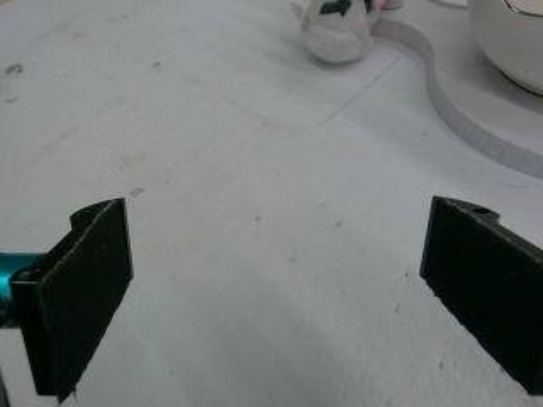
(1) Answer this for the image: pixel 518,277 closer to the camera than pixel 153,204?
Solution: yes
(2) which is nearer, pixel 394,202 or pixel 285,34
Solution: pixel 394,202
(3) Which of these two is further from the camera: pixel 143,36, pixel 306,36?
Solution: pixel 143,36
